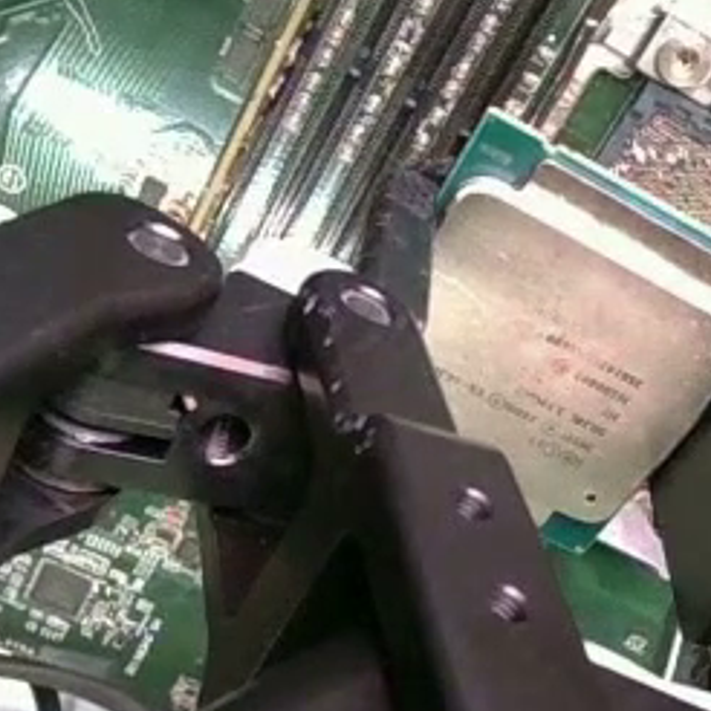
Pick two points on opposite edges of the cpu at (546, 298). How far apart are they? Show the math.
True size ≈ 4.6 cm
Endpoints: (436, 205), (694, 424)
Size in the image = √((694 − 436)² + (424 − 205)²) = 338 px
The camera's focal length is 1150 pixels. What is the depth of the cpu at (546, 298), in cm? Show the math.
Depth = focal length × true size ÷ size in the image = 1150 × 4.6 ÷ 338 = 15.7 cm
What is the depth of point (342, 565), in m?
0.091
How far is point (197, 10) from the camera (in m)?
0.183
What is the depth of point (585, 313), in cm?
14.5
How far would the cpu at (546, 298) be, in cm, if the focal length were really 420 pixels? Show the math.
Depth = focal length × true size ÷ size in the image = 420 × 4.6 ÷ 338 = 5.7 cm
